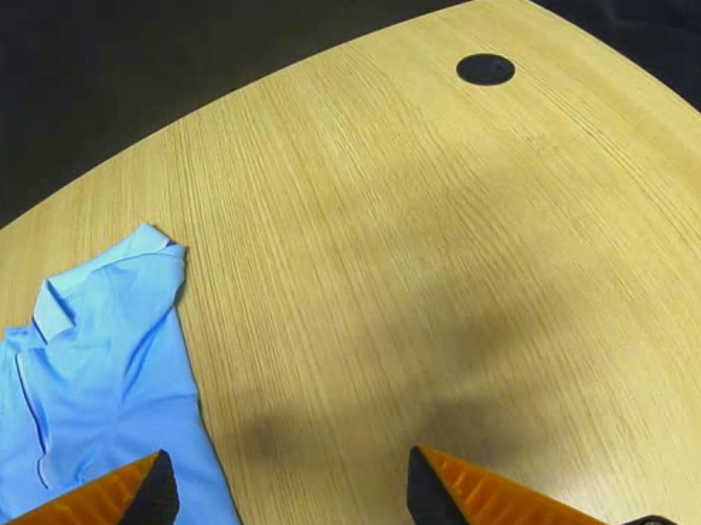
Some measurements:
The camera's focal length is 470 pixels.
farther from camera: the surface at (197, 99) than the surface at (57, 425)? (Y/N) Y.
Checking: how far is the surface at (560, 430) from my camera right now? Round it. Say it as you would aloud. Twenty-one centimetres.
Order the surface at (238, 275) and the surface at (622, 336) by distance to the camera: which is closest? The surface at (622, 336).
I'm trying to tell which is farther from the camera, the surface at (404, 304) or the surface at (167, 259). The surface at (167, 259).
How far does the surface at (560, 430) sit from the surface at (197, 99)? Round it. Say it as you would aloud. Fifty centimetres.
I'm wondering how far the surface at (622, 336) is from the surface at (238, 275). Round it. Say it as you would aloud. Twenty-seven centimetres.
